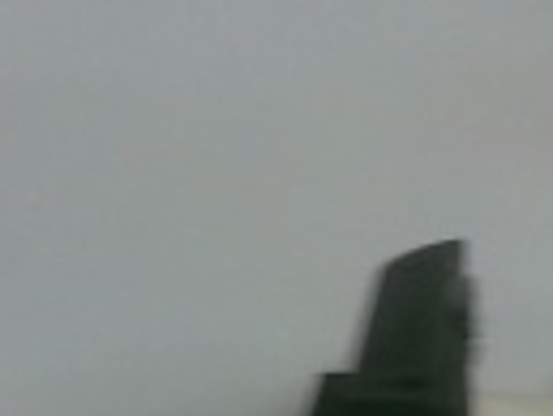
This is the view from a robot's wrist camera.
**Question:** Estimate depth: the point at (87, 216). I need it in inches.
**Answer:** 10.4 inches.

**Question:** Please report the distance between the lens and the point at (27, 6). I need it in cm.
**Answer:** 31.3 centimeters.

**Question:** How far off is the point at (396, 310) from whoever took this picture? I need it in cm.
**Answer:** 9.3 centimeters.

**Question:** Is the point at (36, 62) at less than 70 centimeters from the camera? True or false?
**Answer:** True.

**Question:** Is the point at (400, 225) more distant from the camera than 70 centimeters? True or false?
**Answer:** False.

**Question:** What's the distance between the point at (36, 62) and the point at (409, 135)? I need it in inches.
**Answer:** 4.5 inches.

